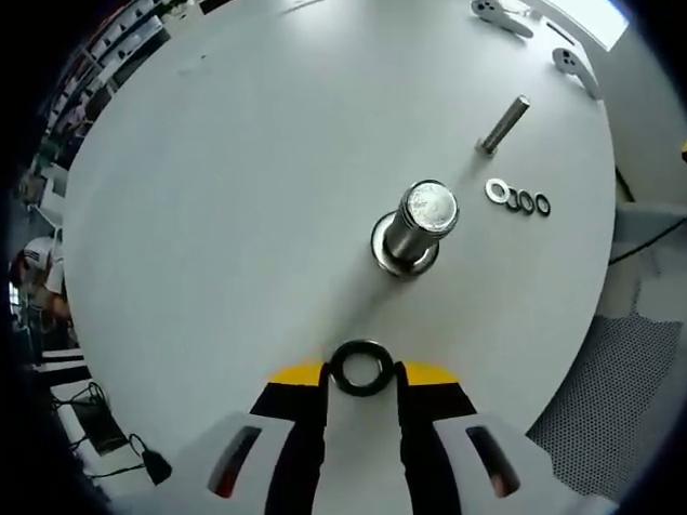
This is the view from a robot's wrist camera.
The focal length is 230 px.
the thick steel stud located at x=417, y=222 compared to the white table located at x=213, y=215, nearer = The thick steel stud.
3D distance between the white table located at x=213, y=215 and the thinner bolt located at x=504, y=123 = 0.211 m.
distance from camera to the black washer located at x=360, y=347 = 0.122 m.
depth of the thinner bolt located at x=504, y=123 = 0.102 m.
true distance the thick steel stud located at x=417, y=222 to the spot at pixel x=282, y=280 = 0.093 m.
the spot at pixel x=537, y=328 / the black washer located at x=360, y=347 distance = 0.130 m.
